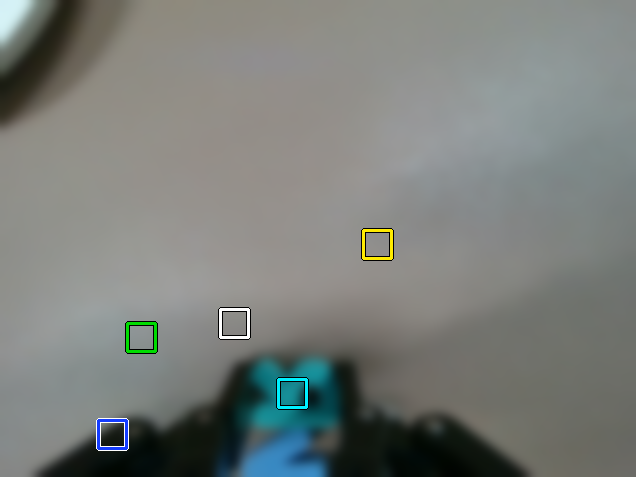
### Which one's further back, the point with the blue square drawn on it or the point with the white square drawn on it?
the point with the white square drawn on it

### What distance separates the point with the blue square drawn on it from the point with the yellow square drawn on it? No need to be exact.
around 110 millimeters

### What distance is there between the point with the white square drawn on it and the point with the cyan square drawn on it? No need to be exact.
around 38 millimeters

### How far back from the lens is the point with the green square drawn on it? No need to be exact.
around 165 millimeters

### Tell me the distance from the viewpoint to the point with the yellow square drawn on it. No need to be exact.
around 159 millimeters

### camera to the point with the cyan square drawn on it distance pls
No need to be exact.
around 152 millimeters

